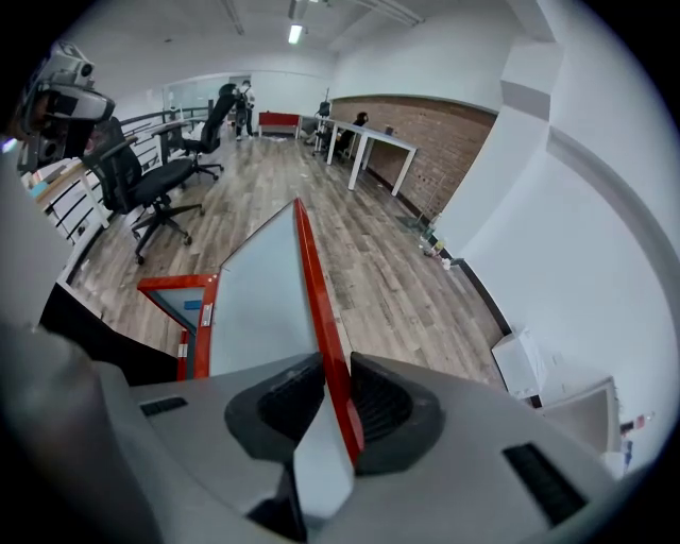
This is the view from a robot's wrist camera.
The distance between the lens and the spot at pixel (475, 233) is 1.089 m.
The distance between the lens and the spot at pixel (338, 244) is 1.179 m.
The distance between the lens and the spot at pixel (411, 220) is 1.771 m.
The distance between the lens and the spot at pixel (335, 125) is 2.014 m.
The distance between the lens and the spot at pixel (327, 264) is 1.036 m.
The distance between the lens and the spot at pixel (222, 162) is 1.919 m.
